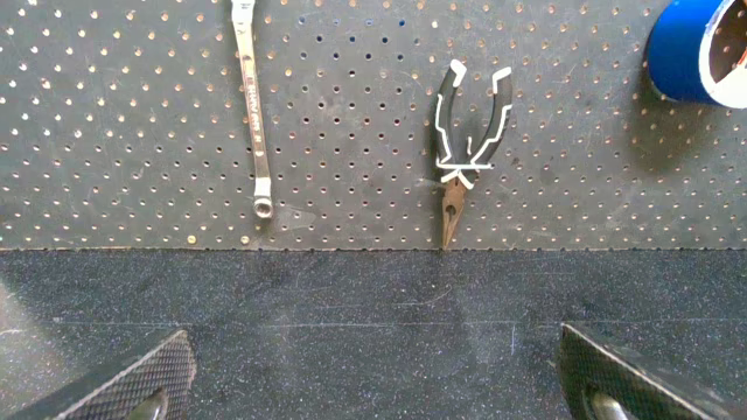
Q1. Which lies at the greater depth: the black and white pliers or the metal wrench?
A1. The black and white pliers

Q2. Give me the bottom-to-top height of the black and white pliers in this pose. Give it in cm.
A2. 16.8 centimetres

